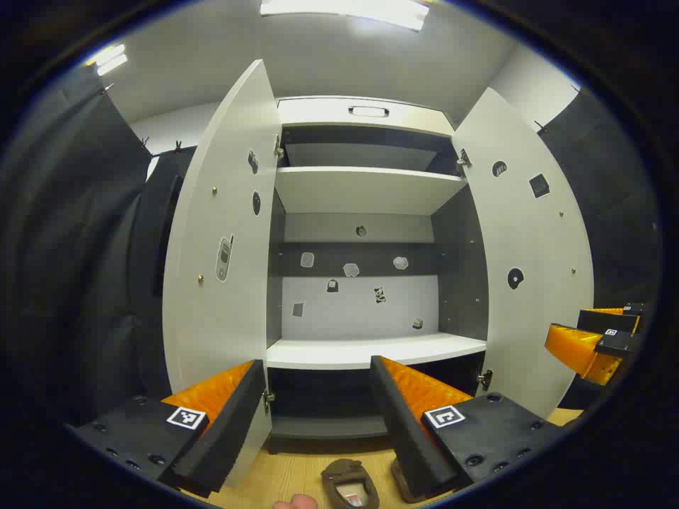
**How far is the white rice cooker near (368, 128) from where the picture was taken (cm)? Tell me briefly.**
This image doesn't seem to have a white rice cooker in it.

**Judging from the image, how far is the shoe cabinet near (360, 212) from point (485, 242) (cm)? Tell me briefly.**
Around 42.5 centimeters.

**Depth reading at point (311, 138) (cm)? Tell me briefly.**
Point (311, 138) sits about 61.0 centimeters away.

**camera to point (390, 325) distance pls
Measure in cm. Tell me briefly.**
I'd estimate 66.0 centimeters.

